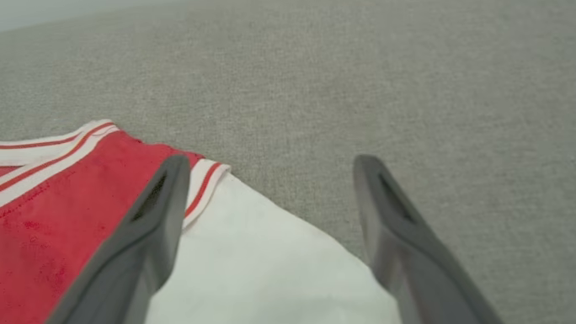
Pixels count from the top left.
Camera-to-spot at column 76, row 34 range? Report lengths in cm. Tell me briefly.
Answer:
36.5 centimeters from the camera.
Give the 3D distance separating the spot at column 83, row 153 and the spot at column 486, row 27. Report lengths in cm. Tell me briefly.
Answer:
They're about 27.6 centimeters apart.
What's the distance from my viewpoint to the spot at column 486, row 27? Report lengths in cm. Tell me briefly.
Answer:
28.8 centimeters from the camera.
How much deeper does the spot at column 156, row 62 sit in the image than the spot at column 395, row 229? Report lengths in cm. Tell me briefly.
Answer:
Around 21.8 centimeters, I think.
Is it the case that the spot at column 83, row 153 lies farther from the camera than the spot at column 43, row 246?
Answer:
Yep
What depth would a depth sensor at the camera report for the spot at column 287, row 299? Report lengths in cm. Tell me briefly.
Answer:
17.4 centimeters, roughly.
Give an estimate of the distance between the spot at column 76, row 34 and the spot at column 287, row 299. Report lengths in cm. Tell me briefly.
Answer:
Around 32.5 centimeters, point to point.
